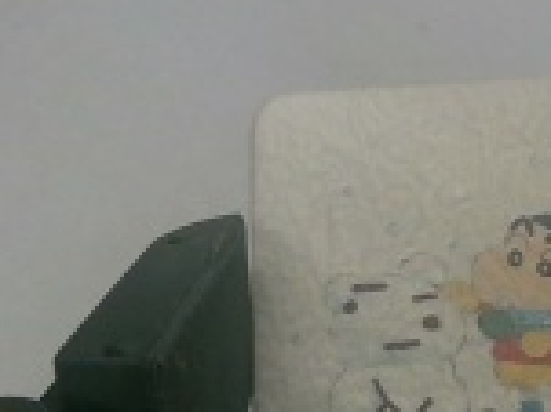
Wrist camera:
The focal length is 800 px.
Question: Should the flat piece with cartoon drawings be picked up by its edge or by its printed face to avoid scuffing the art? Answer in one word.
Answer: Edge

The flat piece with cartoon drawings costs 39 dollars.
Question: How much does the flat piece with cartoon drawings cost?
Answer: 39 dollars

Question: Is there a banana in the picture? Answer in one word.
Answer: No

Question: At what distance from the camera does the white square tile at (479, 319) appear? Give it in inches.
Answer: 3.3 inches

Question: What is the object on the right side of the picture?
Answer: A pale coaster-like slab with cartoon drawings

